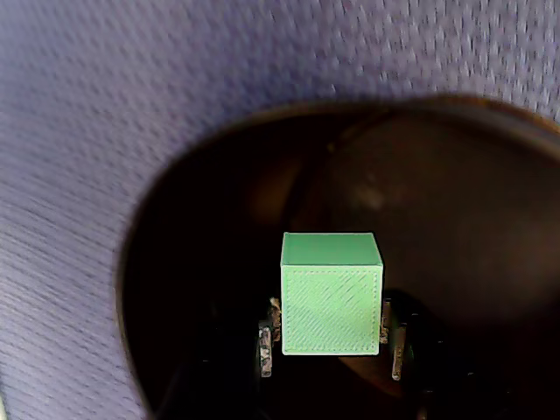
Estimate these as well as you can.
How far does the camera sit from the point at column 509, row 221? 6.8 inches
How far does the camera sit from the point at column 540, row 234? 6.7 inches
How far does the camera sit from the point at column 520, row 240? 6.9 inches
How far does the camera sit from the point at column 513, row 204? 6.7 inches
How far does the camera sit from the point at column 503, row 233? 6.9 inches
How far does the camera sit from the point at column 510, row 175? 6.6 inches
